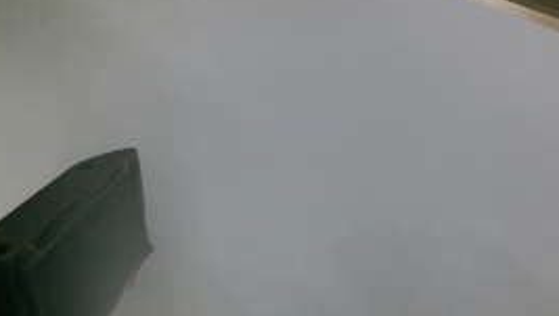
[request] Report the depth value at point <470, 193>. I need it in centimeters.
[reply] 22.1 centimeters
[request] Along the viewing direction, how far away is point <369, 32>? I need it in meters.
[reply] 0.366 meters
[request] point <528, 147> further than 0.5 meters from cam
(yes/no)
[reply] No
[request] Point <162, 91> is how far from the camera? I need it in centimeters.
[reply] 28.5 centimeters
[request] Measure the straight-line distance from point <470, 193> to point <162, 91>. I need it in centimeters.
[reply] 18.8 centimeters
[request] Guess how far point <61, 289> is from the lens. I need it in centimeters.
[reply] 6.8 centimeters
